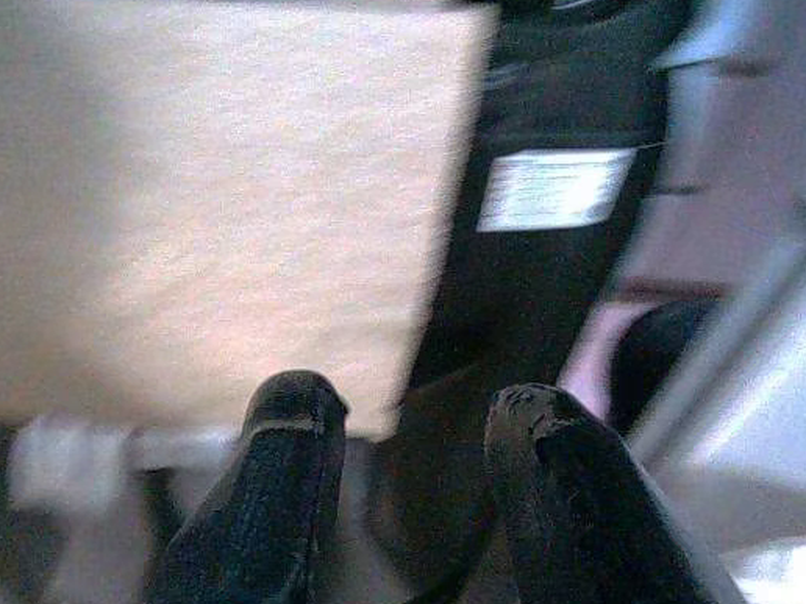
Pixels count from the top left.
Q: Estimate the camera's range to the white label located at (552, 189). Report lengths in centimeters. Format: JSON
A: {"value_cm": 31.0}
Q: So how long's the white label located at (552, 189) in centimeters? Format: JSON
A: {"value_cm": 7.0}
